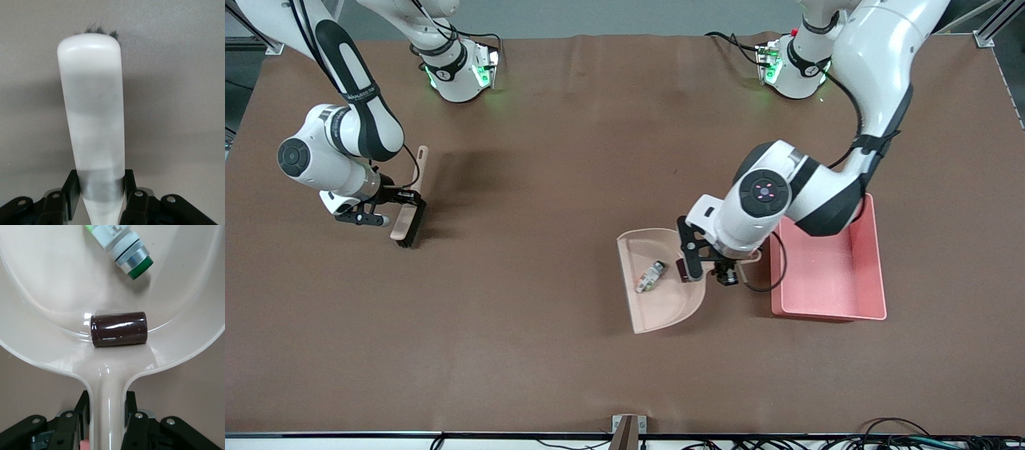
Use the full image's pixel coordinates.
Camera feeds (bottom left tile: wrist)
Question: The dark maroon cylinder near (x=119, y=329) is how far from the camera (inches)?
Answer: roughly 6.3 in

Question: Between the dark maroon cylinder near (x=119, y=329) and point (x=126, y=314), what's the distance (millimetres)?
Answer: roughly 15 mm

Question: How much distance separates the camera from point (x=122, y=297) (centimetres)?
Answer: roughly 17.3 cm

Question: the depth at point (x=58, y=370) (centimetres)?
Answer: roughly 14.0 cm

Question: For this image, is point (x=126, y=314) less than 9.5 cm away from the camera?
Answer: no

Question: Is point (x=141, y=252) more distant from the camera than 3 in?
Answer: yes

